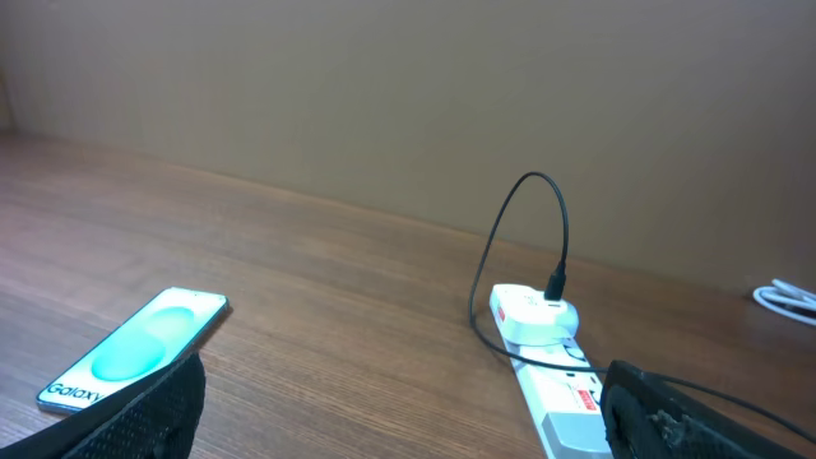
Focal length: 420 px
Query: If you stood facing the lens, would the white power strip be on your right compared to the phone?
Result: no
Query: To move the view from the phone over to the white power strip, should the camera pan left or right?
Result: right
